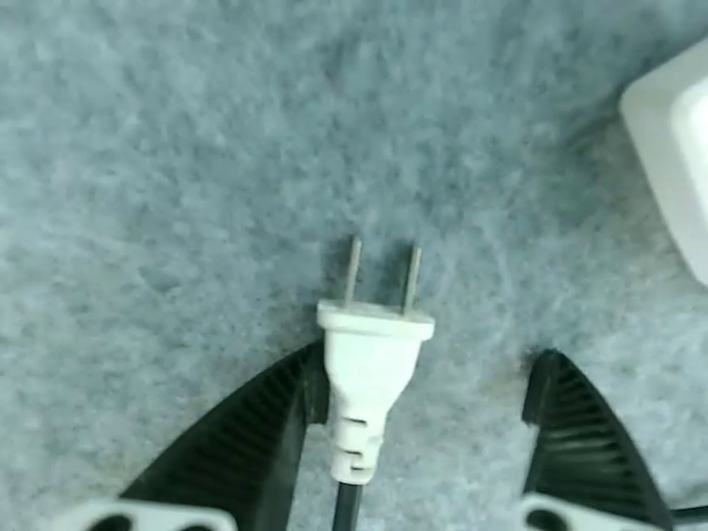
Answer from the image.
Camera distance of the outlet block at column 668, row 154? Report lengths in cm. 8.6 cm.
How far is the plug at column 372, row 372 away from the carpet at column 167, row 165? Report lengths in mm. 55 mm.
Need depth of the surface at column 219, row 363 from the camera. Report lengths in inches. 4.3 in.
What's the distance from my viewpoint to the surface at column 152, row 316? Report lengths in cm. 10.5 cm.
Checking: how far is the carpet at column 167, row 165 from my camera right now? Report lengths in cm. 9.2 cm.
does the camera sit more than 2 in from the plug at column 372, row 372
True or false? True.
